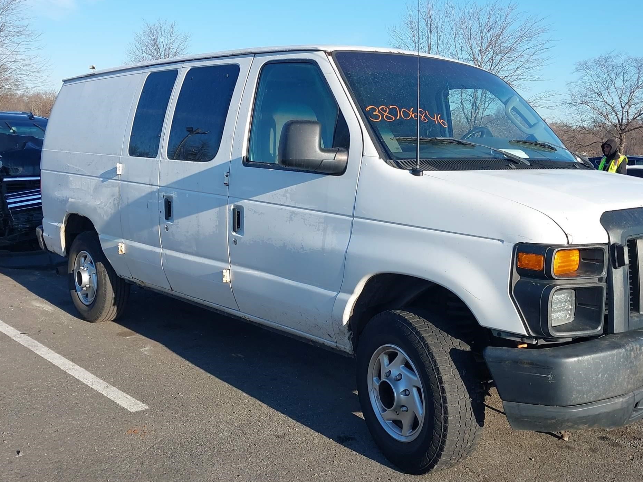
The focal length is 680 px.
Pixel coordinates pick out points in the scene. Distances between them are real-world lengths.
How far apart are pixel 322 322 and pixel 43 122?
26.5 ft

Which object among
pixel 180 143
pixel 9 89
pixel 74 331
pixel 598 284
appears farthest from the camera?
pixel 9 89

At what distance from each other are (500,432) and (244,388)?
1800mm

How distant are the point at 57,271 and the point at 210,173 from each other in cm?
455

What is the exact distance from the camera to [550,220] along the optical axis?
2956mm

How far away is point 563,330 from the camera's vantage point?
117 inches

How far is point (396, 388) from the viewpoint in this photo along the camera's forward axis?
11.7 feet

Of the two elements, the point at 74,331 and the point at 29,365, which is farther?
the point at 74,331

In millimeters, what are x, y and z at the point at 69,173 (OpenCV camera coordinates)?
(-2299, -617, 6326)

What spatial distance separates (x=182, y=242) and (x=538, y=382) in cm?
285

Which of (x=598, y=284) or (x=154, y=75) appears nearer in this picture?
(x=598, y=284)

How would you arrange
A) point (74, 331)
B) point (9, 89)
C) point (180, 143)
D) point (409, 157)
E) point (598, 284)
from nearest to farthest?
point (598, 284) < point (409, 157) < point (180, 143) < point (74, 331) < point (9, 89)

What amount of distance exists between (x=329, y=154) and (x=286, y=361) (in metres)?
2.19

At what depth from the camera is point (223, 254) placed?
15.1ft

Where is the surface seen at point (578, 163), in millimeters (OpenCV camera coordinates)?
(1667, -505, 4350)

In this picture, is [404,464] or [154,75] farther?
[154,75]

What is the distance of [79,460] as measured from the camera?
375 cm

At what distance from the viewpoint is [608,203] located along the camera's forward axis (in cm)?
317

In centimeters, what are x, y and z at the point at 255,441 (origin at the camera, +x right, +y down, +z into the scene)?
(-38, 117, 397)

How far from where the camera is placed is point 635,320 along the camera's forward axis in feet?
10.2

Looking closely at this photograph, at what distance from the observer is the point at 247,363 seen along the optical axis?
5352 millimetres

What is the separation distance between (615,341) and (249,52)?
2.98 metres

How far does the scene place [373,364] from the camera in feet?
12.1
